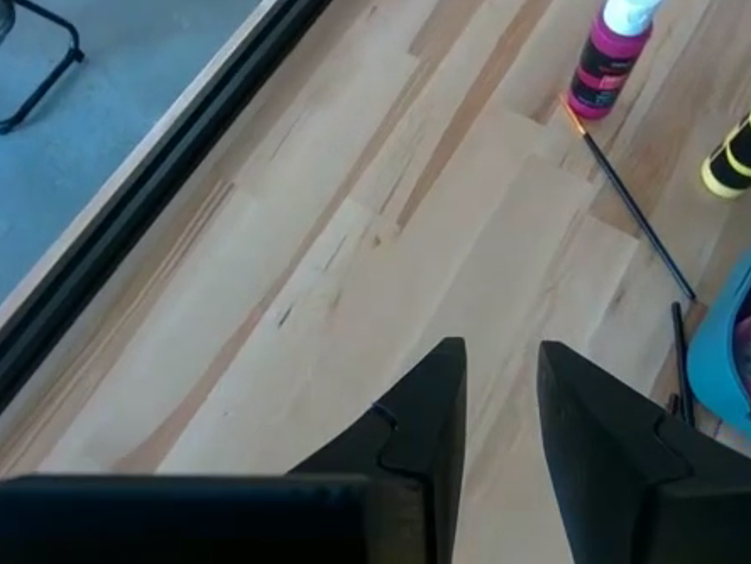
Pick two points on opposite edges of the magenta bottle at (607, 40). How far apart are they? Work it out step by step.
Actual size ~ 3.0 cm
Edges: (590, 32), (637, 55)
Size in the image = sqrt((637 - 590)**2 + (55 - 32)**2) = 52 px
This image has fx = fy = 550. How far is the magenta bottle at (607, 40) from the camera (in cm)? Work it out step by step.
Distance from the camera = focal length * actual size / size in the image = 550 * 3.0 / 52 = 31.7 cm
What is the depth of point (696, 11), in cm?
40.8
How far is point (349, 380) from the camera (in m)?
0.318
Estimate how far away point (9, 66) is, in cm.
137.0
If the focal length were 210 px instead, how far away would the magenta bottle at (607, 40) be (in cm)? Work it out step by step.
Distance from the camera = focal length * actual size / size in the image = 210 * 3.0 / 52 = 12.1 cm
